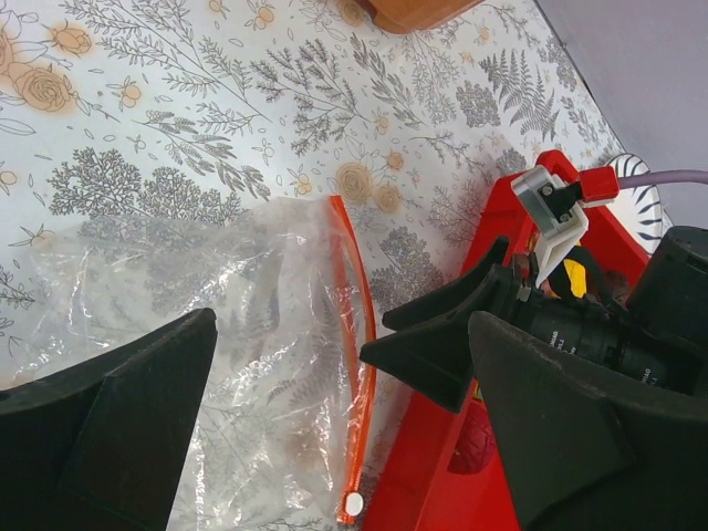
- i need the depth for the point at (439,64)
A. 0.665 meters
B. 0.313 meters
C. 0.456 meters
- C.
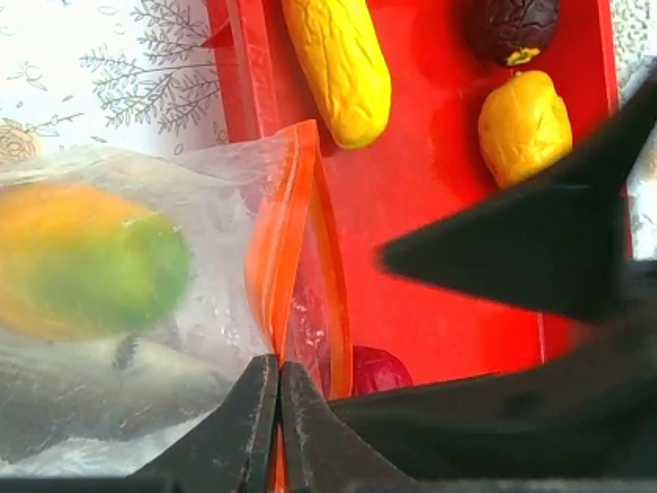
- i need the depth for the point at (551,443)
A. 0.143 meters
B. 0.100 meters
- A.
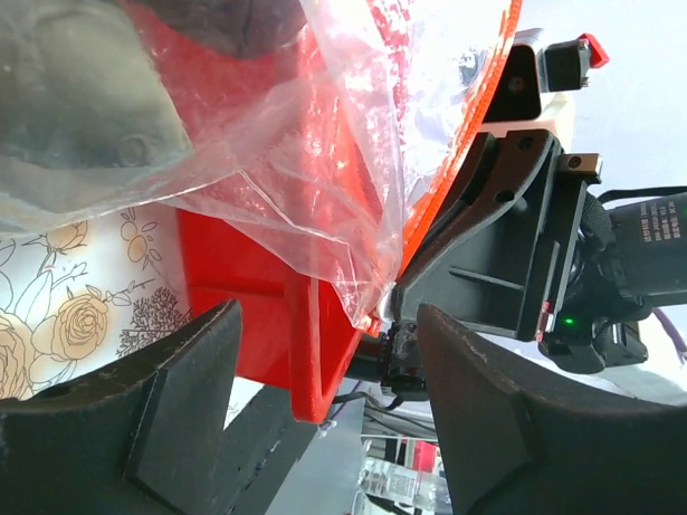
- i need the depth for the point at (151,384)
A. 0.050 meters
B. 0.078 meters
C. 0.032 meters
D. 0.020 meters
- B.
